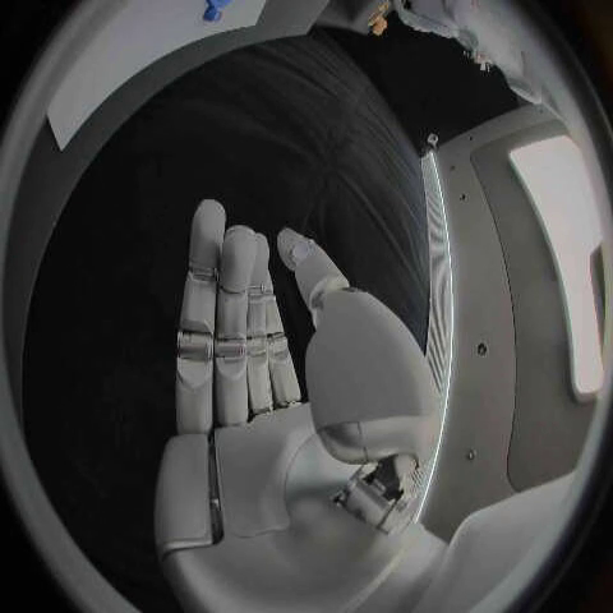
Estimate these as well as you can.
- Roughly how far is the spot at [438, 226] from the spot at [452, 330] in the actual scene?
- 1049 mm
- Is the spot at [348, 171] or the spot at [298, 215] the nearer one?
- the spot at [298, 215]
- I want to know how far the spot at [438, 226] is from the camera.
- 1587 mm
